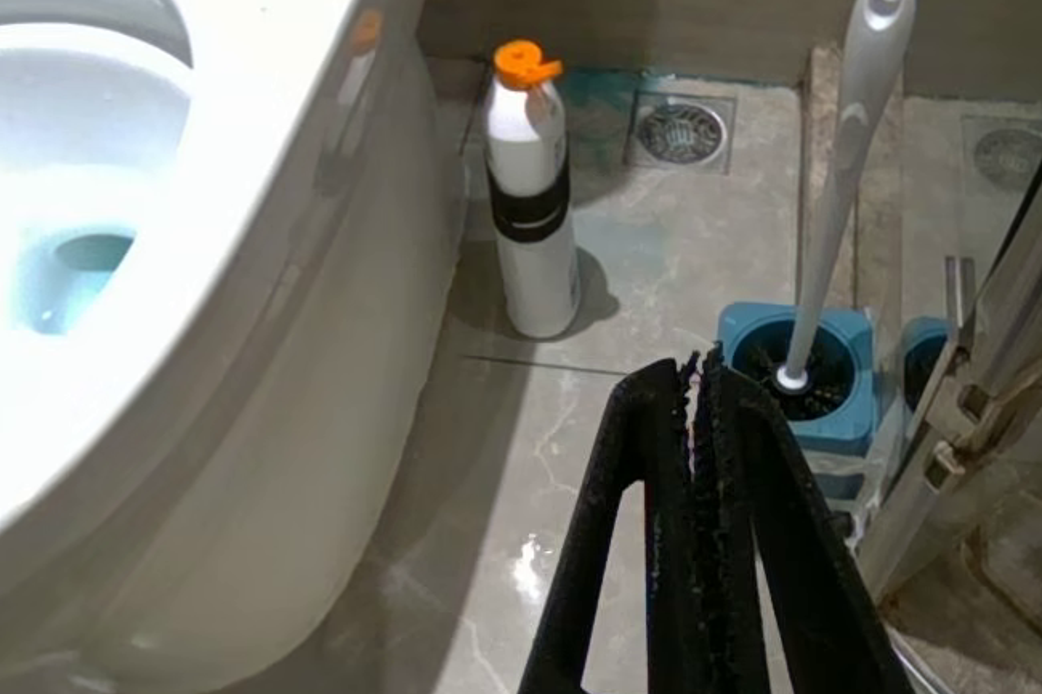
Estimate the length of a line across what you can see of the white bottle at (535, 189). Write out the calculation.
Real size: about 5.6 cm
Opposite edges: (491, 193), (569, 186)
Apparent size = sqrt((569 - 491)^2 + (193 - 186)^2) = 78 px
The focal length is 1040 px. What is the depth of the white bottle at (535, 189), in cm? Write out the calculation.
Distance from the camera = focal length * real size / apparent size = 1040 * 5.6 / 78 = 74.7 cm
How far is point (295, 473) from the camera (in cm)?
67.1
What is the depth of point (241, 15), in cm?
48.8
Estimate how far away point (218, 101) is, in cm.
46.3
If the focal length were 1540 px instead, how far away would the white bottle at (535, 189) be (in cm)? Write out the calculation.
Distance from the camera = focal length * real size / apparent size = 1540 * 5.6 / 78 = 110.6 cm
